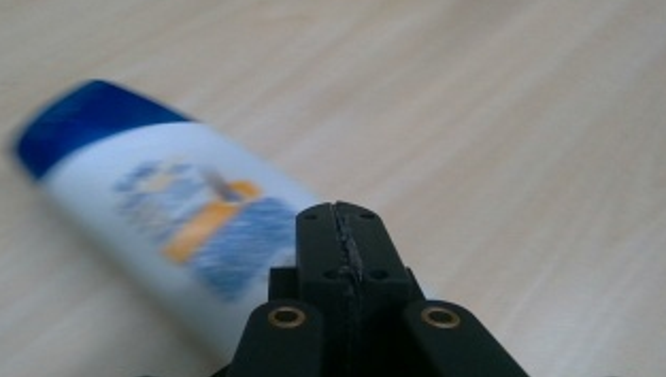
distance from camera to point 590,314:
18 cm
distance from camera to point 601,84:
24 cm
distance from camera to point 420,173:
19 cm
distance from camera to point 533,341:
17 cm
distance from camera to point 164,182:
14 cm
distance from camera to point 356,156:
19 cm
